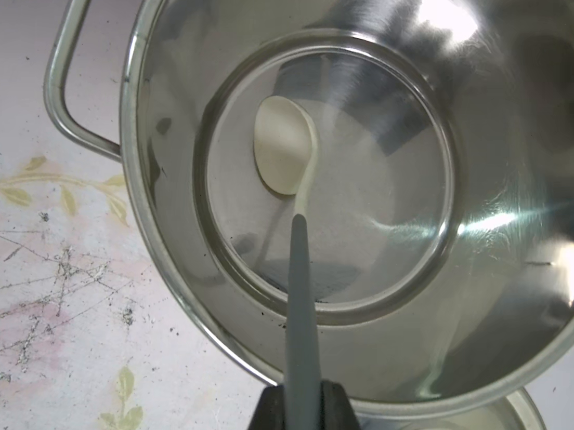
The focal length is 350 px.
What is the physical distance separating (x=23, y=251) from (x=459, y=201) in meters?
0.397

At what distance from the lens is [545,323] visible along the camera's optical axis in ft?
0.599

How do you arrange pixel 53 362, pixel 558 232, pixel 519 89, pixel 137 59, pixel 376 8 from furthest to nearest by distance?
pixel 53 362
pixel 376 8
pixel 519 89
pixel 558 232
pixel 137 59

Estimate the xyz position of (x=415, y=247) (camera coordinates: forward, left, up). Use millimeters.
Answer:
(333, -124, -29)

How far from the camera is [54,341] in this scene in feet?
1.021

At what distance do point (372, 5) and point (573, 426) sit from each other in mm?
420

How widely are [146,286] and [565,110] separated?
0.343 meters

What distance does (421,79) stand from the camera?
33.2cm

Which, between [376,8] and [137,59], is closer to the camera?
[137,59]

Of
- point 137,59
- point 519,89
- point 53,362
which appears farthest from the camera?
point 53,362

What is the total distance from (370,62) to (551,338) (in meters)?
0.262

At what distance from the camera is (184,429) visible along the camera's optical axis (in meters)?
0.315

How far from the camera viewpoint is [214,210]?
1.051 feet

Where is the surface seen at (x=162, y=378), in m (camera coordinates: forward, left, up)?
(0.316, 0.109, -0.134)

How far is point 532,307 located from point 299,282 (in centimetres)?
15.8

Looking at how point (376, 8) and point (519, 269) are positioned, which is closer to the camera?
point (519, 269)

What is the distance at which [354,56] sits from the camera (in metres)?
0.335

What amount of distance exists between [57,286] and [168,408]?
0.138m

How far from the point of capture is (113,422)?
311 mm

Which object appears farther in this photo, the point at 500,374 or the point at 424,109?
the point at 424,109

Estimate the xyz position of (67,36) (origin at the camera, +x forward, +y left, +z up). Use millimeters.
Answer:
(149, 93, 71)

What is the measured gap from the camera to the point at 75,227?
0.318 m

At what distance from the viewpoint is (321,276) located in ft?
1.067
